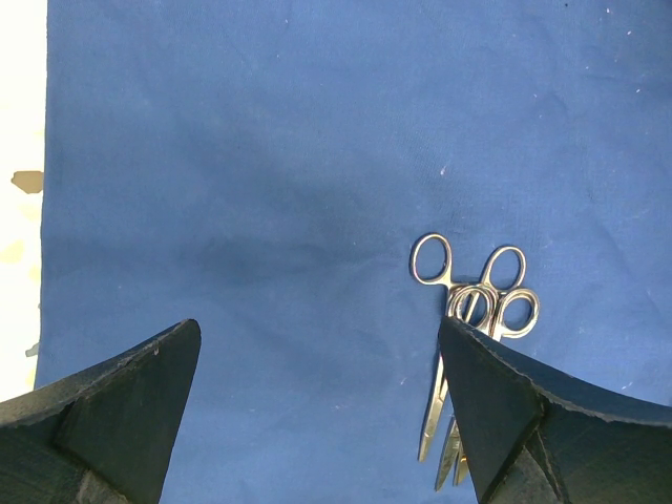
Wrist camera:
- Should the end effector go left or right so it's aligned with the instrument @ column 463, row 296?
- Right.
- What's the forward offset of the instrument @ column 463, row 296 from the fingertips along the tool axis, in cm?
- 5.5 centimeters.
